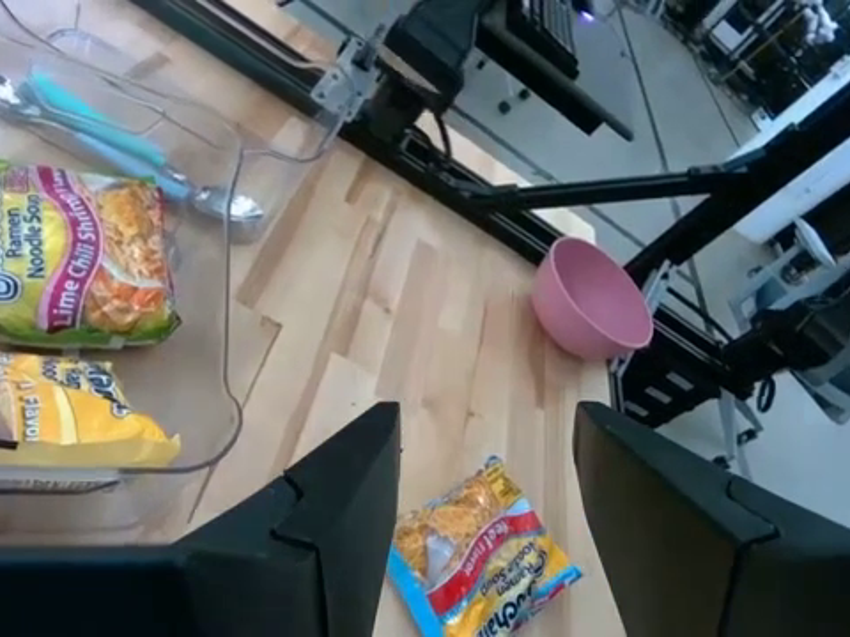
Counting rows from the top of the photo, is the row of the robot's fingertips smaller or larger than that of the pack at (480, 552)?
Smaller
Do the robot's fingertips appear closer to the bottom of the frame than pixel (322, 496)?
Nope
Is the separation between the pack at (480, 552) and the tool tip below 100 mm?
Nope
